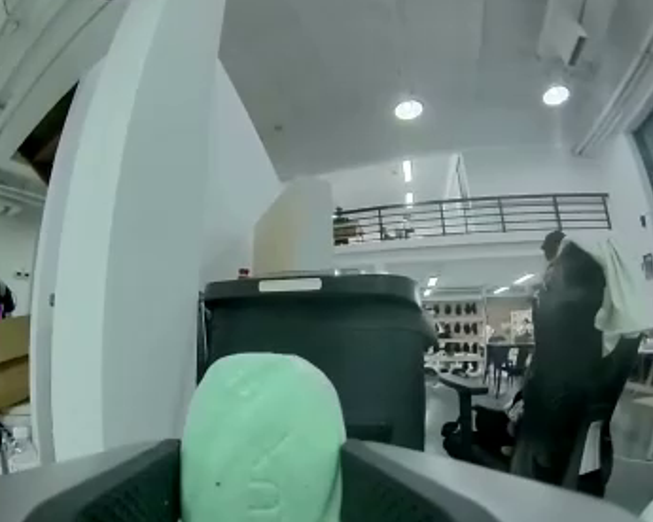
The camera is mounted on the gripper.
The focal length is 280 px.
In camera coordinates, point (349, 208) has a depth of 6.5 m.
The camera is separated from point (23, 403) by 0.8 m.
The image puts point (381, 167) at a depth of 6.4 m.
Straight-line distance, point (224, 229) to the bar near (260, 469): 2.1 m.
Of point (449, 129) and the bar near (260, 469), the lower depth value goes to the bar near (260, 469).
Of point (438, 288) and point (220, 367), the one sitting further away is point (438, 288).
